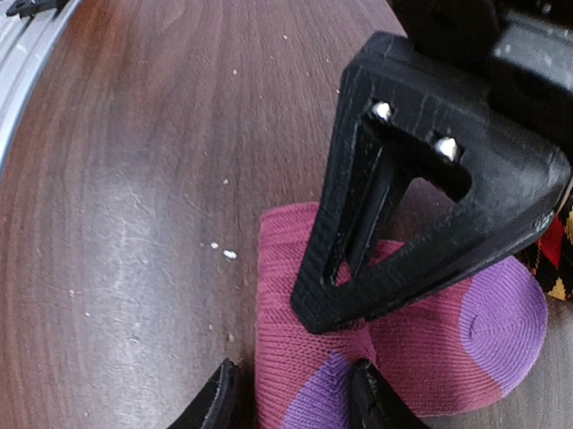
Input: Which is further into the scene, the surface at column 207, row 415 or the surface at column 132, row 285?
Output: I'd go with the surface at column 132, row 285.
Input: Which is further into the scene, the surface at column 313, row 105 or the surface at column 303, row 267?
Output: I'd go with the surface at column 313, row 105.
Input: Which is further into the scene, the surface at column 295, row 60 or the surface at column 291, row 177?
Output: I'd go with the surface at column 295, row 60.
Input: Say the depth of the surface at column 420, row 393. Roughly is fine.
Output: 97 mm.
